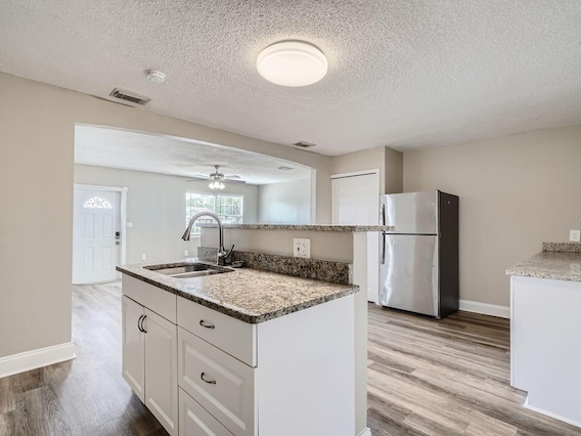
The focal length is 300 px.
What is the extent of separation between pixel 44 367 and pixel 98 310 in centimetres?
170

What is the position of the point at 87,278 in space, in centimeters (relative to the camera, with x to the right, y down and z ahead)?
(-388, 117, 572)

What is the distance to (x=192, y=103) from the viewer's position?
286 cm

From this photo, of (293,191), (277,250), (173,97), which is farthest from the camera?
(293,191)

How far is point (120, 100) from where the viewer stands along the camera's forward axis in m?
2.77

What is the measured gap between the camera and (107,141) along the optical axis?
4144 millimetres

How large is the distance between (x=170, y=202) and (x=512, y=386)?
6.72 metres

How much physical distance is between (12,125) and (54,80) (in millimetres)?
474

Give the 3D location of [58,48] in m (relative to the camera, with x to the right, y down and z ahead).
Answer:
(-1.52, -1.11, 1.96)

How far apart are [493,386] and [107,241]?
644 cm

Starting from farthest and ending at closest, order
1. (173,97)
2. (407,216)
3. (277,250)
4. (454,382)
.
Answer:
(407,216)
(173,97)
(454,382)
(277,250)

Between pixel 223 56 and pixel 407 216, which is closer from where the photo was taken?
pixel 223 56

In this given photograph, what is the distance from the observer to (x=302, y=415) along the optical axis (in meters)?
1.16

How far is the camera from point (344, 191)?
16.0ft

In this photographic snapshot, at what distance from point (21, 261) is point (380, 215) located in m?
3.84

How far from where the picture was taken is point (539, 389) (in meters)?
1.89

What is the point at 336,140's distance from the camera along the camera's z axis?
13.5 feet

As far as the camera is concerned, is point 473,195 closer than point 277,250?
No

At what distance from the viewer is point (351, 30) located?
1.74 m

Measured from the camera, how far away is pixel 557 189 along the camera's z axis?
134 inches

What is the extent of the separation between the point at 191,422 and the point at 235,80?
2274mm

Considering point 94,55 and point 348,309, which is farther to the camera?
point 94,55

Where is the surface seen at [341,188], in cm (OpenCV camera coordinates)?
(83, -48, 493)
